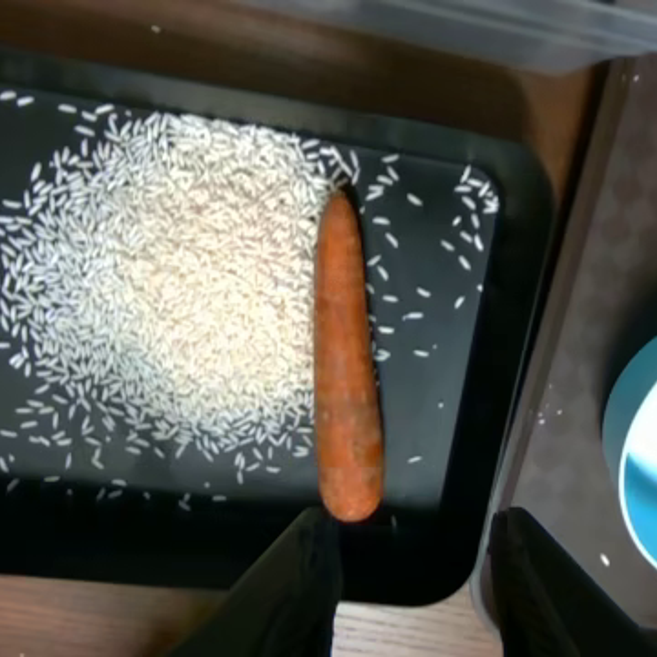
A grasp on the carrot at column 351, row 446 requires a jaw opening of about 2.2 centimetres.
